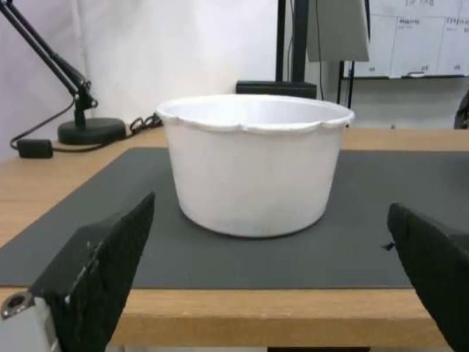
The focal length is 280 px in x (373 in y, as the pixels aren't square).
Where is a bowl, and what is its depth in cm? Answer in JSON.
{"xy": [254, 164], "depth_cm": 27.6}
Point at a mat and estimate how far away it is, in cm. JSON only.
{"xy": [377, 230], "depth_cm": 31.7}
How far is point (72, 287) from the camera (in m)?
0.074
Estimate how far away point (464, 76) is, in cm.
278.4
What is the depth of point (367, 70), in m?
2.729
